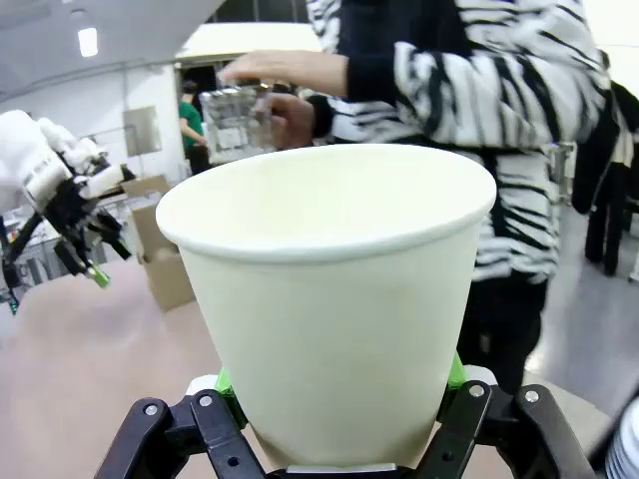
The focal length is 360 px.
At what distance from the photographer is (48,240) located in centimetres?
166.4

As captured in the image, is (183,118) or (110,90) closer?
(183,118)

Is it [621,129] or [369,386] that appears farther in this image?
[621,129]

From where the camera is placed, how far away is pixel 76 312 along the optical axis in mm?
610

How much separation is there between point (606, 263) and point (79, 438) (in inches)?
128.50

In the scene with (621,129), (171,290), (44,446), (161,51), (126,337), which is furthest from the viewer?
(161,51)

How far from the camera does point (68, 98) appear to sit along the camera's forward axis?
450.5 cm

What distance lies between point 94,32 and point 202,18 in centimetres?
134.5

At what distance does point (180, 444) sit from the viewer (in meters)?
0.090

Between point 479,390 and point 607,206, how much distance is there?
317.9cm

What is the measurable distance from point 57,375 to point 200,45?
6248mm

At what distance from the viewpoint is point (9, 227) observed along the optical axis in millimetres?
2048

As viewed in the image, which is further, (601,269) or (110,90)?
(110,90)

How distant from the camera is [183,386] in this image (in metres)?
0.410

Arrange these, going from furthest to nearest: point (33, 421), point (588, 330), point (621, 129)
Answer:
1. point (621, 129)
2. point (588, 330)
3. point (33, 421)

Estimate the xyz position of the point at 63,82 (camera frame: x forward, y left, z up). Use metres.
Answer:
(4.381, 4.146, 2.682)

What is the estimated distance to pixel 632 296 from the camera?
6.059ft

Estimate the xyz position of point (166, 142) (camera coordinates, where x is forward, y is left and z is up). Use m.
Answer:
(5.590, 2.590, 1.787)

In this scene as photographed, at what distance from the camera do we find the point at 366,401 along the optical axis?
0.252 ft

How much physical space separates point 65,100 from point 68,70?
0.543 metres

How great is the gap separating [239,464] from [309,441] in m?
0.020

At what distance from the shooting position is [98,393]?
0.394 m

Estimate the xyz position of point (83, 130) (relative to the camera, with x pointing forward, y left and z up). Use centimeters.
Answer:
(478.5, 381.9, 190.5)
